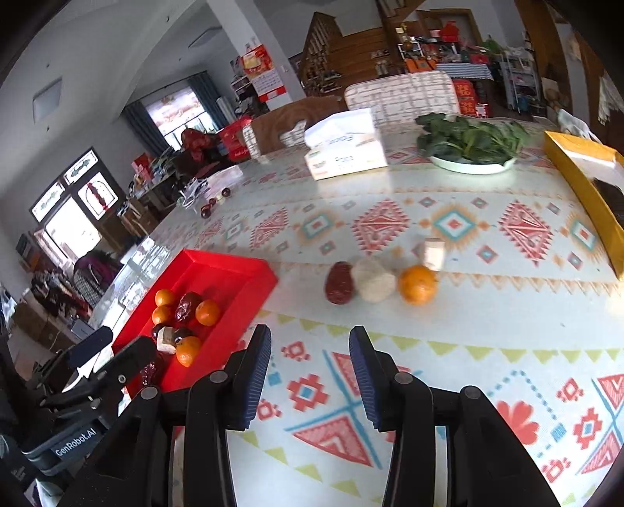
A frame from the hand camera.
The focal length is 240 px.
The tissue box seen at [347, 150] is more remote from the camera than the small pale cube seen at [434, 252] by 18.2 cm.
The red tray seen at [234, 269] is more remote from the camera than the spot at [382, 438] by 19.9 cm.
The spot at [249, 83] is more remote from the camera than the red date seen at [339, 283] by 475.7 cm.
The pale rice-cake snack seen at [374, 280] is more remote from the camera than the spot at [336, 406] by 3.2 cm.
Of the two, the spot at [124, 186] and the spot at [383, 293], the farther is the spot at [124, 186].
